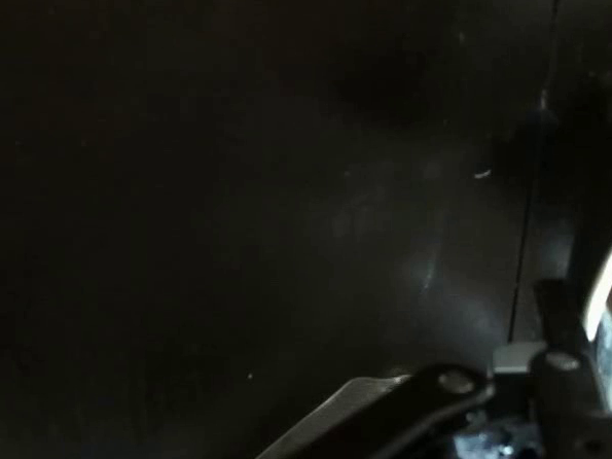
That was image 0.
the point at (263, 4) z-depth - 19.4 cm
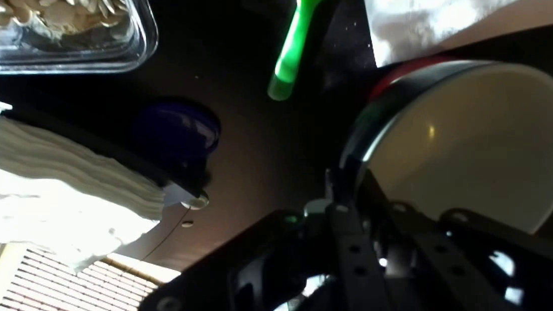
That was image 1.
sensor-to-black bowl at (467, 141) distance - 18.6 cm
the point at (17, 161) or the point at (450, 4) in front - The point at (450, 4)
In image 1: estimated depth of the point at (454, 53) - 29.9 cm
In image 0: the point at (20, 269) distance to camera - 23.5 cm
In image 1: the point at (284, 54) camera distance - 29.4 cm
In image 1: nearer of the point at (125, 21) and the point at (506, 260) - The point at (506, 260)
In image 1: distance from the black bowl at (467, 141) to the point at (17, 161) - 35.0 cm
